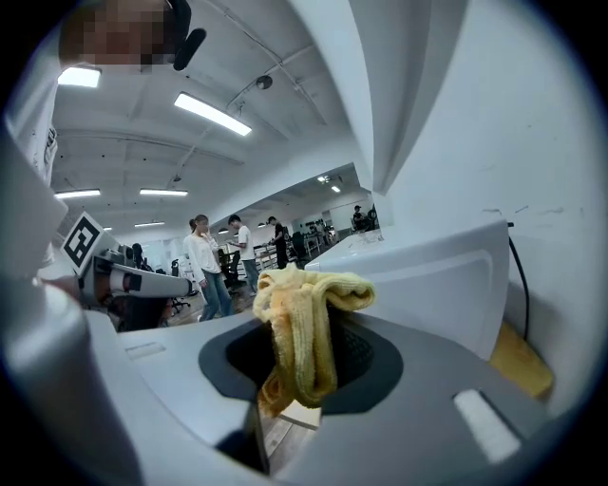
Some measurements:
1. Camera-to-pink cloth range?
No pink cloth visible
2. How far away from the viewer does the cloth sit?
0.07 meters
3. Tell me the distance between the camera and the spot at pixel (337, 235).
4.68 meters
